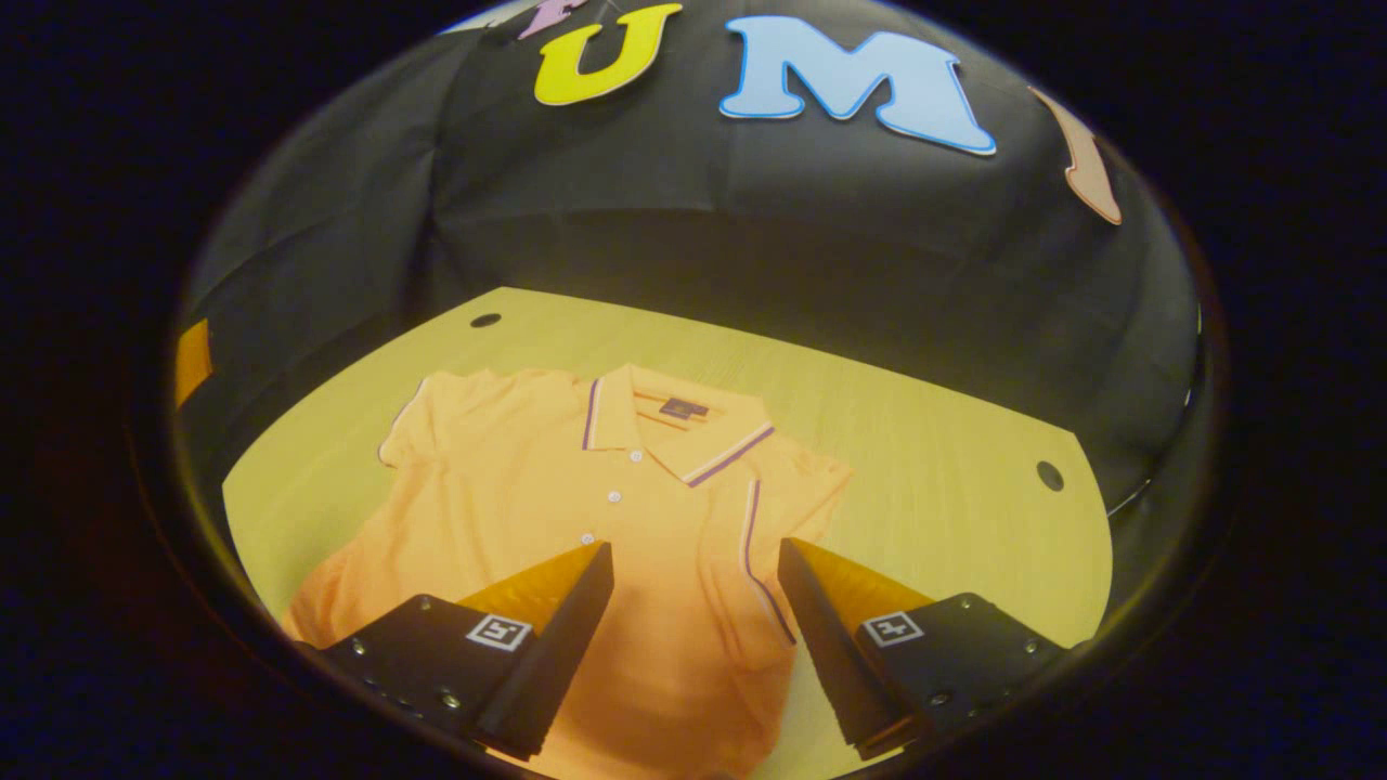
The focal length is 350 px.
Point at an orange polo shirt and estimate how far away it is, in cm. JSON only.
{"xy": [546, 462], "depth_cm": 25.0}
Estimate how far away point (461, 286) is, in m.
0.626
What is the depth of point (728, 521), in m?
0.211
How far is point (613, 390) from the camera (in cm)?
31.5
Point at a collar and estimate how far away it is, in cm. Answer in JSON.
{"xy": [705, 447], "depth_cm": 26.9}
